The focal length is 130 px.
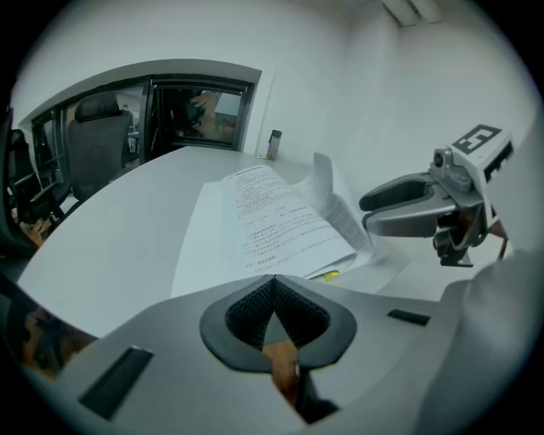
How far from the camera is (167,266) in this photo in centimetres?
10.4

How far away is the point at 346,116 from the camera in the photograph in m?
0.70

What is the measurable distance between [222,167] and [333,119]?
95.1 cm

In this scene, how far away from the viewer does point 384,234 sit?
0.10 meters

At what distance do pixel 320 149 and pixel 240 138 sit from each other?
684mm

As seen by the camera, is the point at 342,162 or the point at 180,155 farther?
the point at 342,162

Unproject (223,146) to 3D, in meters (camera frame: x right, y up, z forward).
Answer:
(-0.565, 0.788, 1.331)

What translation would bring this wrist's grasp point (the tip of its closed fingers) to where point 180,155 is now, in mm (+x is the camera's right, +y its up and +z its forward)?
(-416, 314, 358)

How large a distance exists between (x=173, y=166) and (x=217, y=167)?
144 mm

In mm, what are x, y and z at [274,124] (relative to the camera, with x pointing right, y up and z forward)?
(15, 667, 834)

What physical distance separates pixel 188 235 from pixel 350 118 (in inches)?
42.51

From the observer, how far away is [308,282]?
0.290 feet

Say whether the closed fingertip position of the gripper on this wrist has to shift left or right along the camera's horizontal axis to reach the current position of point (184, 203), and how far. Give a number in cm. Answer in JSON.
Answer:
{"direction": "left", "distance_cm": 16.2}

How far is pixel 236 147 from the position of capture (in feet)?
3.48

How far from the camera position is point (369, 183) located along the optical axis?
0.68m

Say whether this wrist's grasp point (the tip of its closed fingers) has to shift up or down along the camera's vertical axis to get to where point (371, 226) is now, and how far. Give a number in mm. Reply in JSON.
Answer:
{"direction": "up", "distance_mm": 41}

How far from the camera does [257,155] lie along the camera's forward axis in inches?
33.43

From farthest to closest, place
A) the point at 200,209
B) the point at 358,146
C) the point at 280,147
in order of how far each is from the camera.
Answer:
the point at 280,147 → the point at 358,146 → the point at 200,209

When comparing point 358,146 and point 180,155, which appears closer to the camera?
point 180,155

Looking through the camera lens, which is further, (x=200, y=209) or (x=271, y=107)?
(x=271, y=107)

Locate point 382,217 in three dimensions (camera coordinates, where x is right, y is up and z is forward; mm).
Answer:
(110, -3, 105)

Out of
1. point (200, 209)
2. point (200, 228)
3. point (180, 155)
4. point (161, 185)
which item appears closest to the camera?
point (200, 228)

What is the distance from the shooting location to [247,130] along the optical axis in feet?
2.62

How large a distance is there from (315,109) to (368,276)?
3.808 feet

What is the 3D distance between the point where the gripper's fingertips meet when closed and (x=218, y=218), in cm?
12.7

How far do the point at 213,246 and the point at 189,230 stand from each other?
0.04 meters

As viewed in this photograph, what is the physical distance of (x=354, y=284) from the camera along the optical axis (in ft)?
0.46
